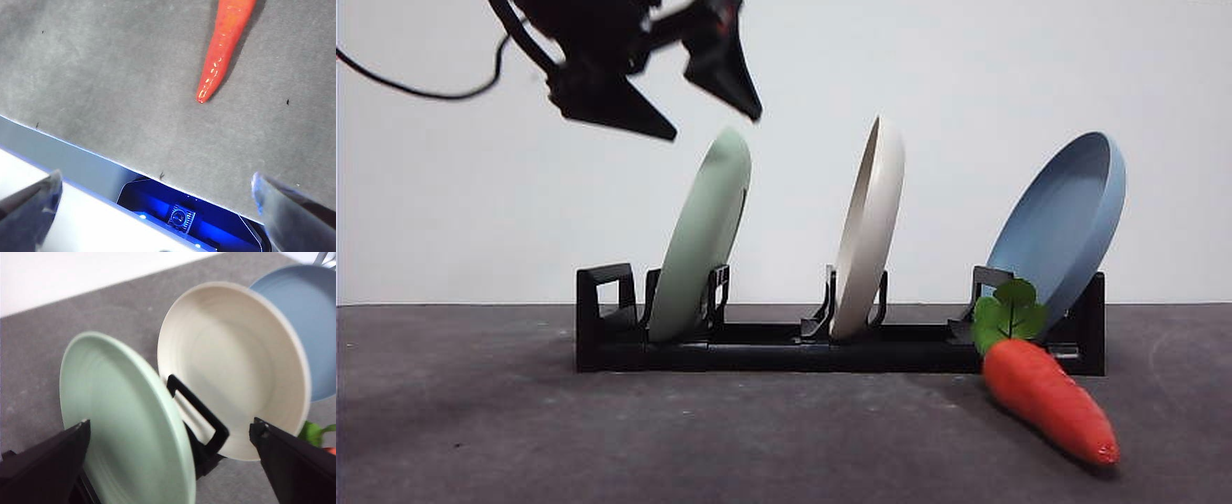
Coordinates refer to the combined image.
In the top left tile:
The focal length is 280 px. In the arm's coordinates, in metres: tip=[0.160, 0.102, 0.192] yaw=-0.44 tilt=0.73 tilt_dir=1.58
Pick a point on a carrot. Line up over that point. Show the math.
Carrot: at (228, 34)
Spot straight below the gripper: (220, 195)
Error right in the picture ≈ 0.023 m
Error up in the picture ≈ 0.170 m
Picture right, in the arm's axes = (cos(yaw), sin(yaw)) = (cos(-0.44), sin(-0.44)) = (0.905, -0.426)
Picture up, in the arm's axes = (-sin(yaw), cos(yaw)) = (0.426, 0.905)
Move = error right × picture right + error up × picture up = 0.023 × (0.905, -0.426) + 0.170 × (0.426, 0.905) = (0.093, 0.144) m
Target = tip + move = (0.160, 0.102) + (0.093, 0.144) = (0.253, 0.246) m
Distance to move = √(0.093² + 0.144²) = 0.171 m
Lined up to begin with (within 0.02 m)? 0.171 ≥ 0.02, so no
